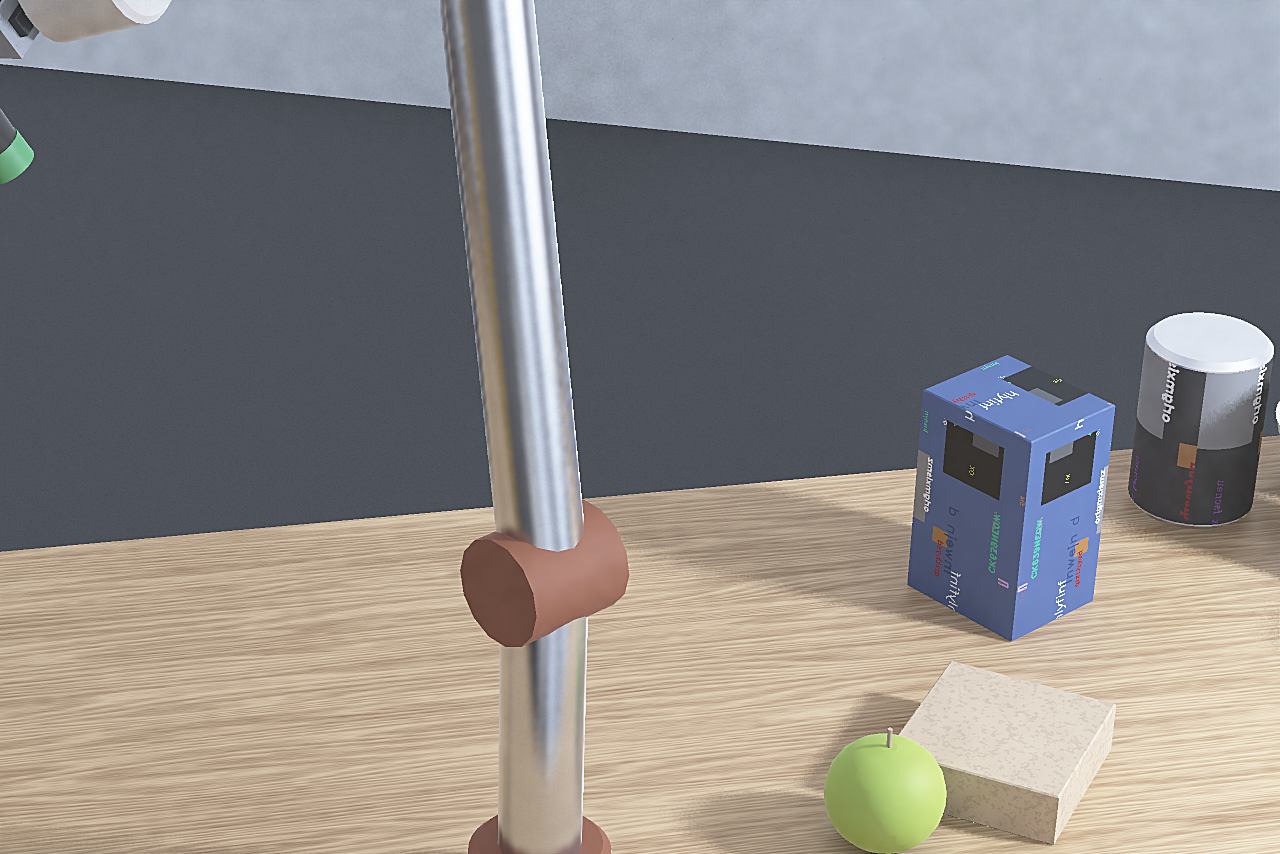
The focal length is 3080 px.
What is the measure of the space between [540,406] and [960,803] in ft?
1.14

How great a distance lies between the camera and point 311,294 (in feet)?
13.16

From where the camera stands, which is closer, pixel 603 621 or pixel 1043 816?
pixel 1043 816

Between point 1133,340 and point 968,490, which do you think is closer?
point 968,490

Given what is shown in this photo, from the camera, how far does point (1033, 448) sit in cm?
164.5

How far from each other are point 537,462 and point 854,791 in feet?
0.86

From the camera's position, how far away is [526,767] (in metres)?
1.42

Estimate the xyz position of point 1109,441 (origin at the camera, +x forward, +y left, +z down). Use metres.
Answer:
(1.692, -0.258, 0.008)

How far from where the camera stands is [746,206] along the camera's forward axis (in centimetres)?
430.5

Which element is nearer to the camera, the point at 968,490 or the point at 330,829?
the point at 330,829

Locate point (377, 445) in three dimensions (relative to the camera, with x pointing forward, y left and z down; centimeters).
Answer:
(365.2, 31.1, 2.2)

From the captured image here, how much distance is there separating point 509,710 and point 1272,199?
10.349 ft

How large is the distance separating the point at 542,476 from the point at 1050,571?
0.44 meters

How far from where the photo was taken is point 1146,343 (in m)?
1.80

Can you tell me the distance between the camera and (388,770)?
1.57 meters

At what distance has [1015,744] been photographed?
61.34 inches

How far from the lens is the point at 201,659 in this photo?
65.36 inches
